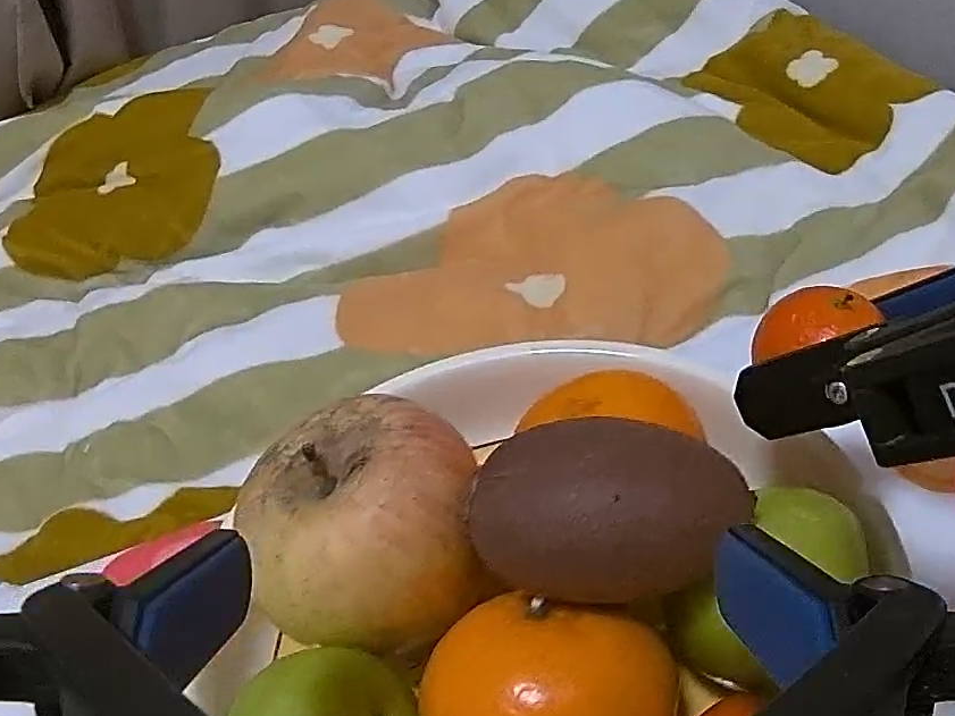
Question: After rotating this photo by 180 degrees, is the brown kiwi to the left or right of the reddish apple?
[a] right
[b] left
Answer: [b] left

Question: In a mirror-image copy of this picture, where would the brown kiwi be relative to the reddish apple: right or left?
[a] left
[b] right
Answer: [a] left

